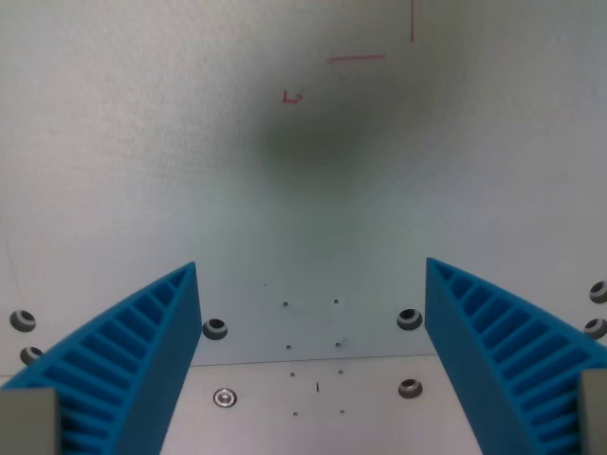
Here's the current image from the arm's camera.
Prompt: What's the depth of the pale table located at [141, 143] in this frame?
Response: ~0.356 metres

Prompt: How far do you reckon pixel [305, 214] is from the pale table located at [141, 143]?
Response: ~0.112 metres

Prompt: which one closer to camera, pixel [259, 323] or pixel [243, 49]?
Response: pixel [243, 49]

Prompt: Distance of pixel [523, 100] from camera < 0.6 metres? Return a boolean.
Response: true

Prompt: How far into the scene is pixel [364, 318], counting from the camera?
Response: ~0.412 metres

